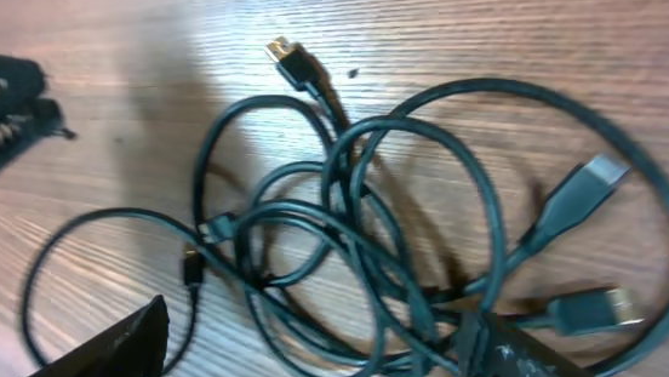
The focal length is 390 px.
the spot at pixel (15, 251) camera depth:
35.8 centimetres.
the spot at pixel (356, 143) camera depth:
19.6 centimetres.
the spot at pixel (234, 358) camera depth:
24.0 centimetres.
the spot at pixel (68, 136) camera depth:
31.0 centimetres.
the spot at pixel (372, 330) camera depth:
19.8 centimetres.
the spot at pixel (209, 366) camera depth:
25.0 centimetres.
